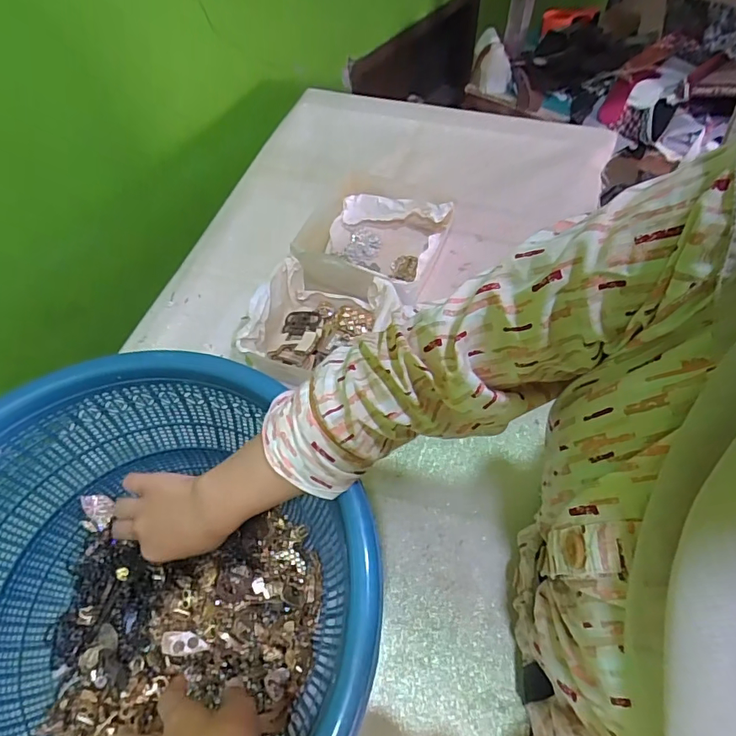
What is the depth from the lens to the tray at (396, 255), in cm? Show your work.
Edge pixels: (451, 202), (404, 303)
Real size across the view ≈ 16.5 cm
Apparent size = √((451 - 404)² + (303 - 202)²) = 111 px
Focal length ≈ 480 px
Depth = focal length × real size / apparent size = 480 × 16.5 / 111 = 71.4 cm
